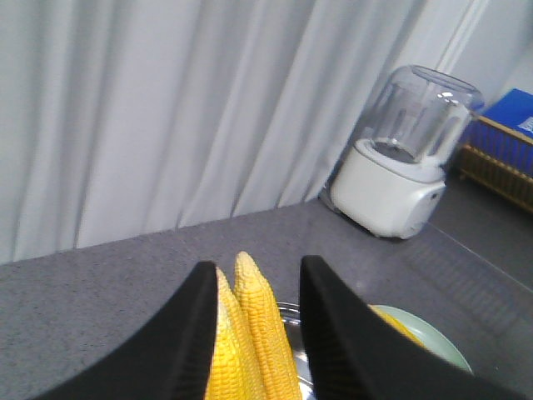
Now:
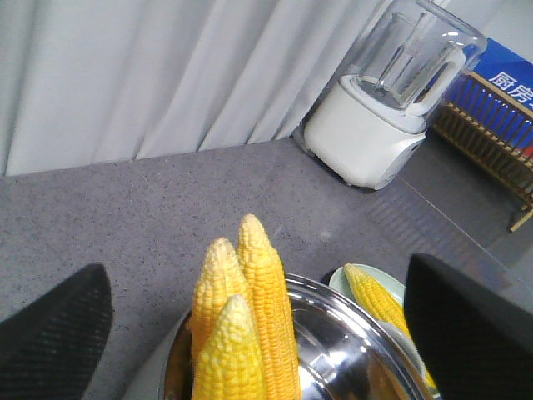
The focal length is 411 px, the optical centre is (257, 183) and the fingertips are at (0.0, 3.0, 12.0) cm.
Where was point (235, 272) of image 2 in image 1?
[224, 291]
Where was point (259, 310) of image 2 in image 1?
[254, 327]
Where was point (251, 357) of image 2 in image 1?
[229, 346]
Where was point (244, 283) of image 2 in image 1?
[233, 301]
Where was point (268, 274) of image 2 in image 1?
[259, 297]
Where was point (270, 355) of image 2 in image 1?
[267, 366]
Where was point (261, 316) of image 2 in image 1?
[256, 332]
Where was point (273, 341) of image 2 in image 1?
[268, 353]
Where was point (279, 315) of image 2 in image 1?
[272, 331]
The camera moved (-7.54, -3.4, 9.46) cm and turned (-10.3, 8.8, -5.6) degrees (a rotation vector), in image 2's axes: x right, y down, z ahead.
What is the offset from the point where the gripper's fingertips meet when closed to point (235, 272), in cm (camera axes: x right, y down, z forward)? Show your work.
Match in image 1: (224, 291)
Lens distortion: small
With the camera's turn undone = (224, 291) rotated by (10.3, -8.8, 5.6) degrees = (154, 210)
Disparity in x = 154 - 235 = -81 px
Pixels from centre = 154 - 257 = -103 px
Depth = (focal length · move right - pixels from centre · move ahead) / disparity = (411 · (-7.54) - (-103) · 9.46) / (-81) = (-3098.94 - (-974.38)) / (-81) = -2124.56 / (-81) = 26.2 cm
Right of the camera = (x - centre x) · depth / focal length = (235 - 257) · 26.2 / 411 = -1.4 cm
Down from the camera = (y - centre y) · depth / focal length = (272 - 183) · 26.2 / 411 = 5.7 cm
Offset = (right, down, depth) - fingertips = (-1.4, 5.7, 26.2) - (0.0, 3.0, 12.0) = (-1.4, 2.7, 14.2) cm
Is that point where the fingertips would close? no
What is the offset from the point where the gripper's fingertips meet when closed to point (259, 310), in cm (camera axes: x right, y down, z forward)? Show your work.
Match in image 1: (254, 327)
Lens distortion: small
With the camera's turn undone = (254, 327) rotated by (10.3, -8.8, 5.6) degrees = (182, 246)
Disparity in x = 182 - 259 = -77 px
Pixels from centre = 182 - 257 = -75 px
Depth = (focal length · move right - pixels from centre · move ahead) / disparity = (411 · (-7.54) - (-75) · 9.46) / (-77) = (-3098.94 - (-709.5)) / (-77) = -2389.44 / (-77) = 31.0 cm
Right of the camera = (x - centre x) · depth / focal length = (259 - 257) · 31.0 / 411 = 0.2 cm
Down from the camera = (y - centre y) · depth / focal length = (310 - 183) · 31.0 / 411 = 9.6 cm
Offset = (right, down, depth) - fingertips = (0.2, 9.6, 31.0) - (0.0, 3.0, 12.0) = (0.2, 6.6, 19.0) cm
Is that point where the fingertips would close? no
